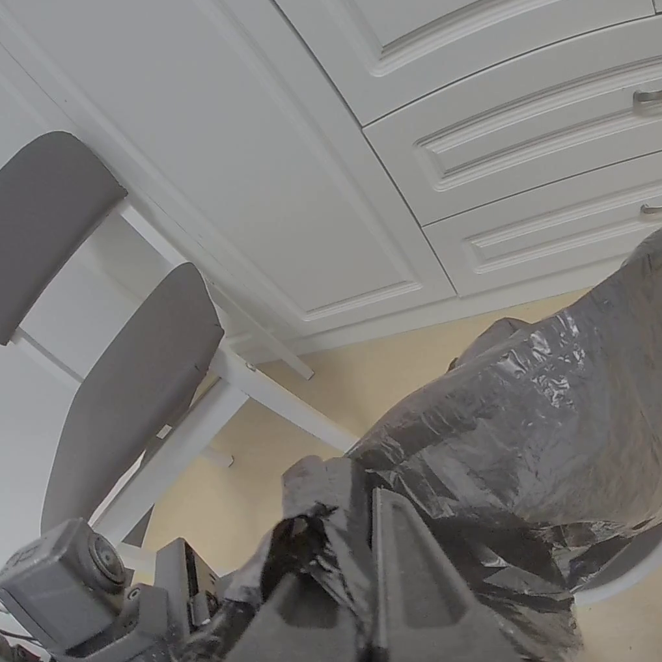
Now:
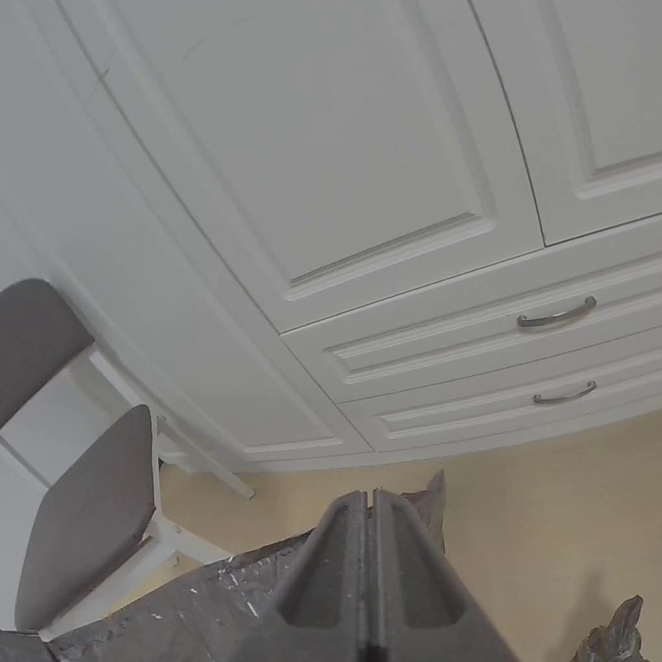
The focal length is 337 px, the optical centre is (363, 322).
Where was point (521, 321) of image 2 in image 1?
[636, 97]
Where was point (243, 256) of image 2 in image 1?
[322, 25]
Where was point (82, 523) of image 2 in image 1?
[124, 386]
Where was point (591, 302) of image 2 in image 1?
out of view
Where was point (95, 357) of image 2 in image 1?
[129, 213]
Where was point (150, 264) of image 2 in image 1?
[201, 65]
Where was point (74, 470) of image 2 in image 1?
[112, 349]
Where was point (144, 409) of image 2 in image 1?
[190, 267]
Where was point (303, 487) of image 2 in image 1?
[370, 355]
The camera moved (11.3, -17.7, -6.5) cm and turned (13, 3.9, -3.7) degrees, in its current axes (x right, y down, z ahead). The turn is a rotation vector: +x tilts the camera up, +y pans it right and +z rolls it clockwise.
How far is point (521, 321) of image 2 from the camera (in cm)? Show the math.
Match in image 1: (636, 97)
Lens distortion: too large to triangulate
Depth ~ 42.9 cm
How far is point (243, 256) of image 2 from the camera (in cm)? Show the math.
Match in image 1: (322, 25)
Lens distortion: too large to triangulate
Depth ~ 44.1 cm
